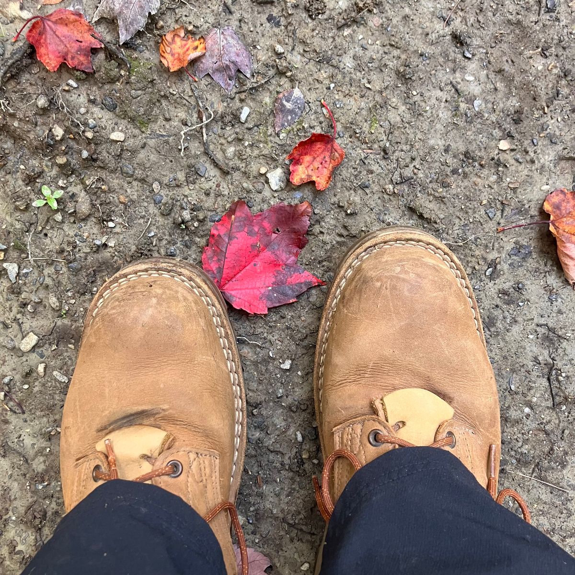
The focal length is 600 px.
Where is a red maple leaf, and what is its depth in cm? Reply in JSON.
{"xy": [259, 255], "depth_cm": 37.0}
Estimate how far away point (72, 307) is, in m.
0.384
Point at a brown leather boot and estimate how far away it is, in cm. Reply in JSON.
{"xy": [403, 362], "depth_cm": 36.3}
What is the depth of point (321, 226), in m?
0.385
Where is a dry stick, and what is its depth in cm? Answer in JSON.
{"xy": [204, 133], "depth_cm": 37.8}
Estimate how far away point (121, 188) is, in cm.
38.0
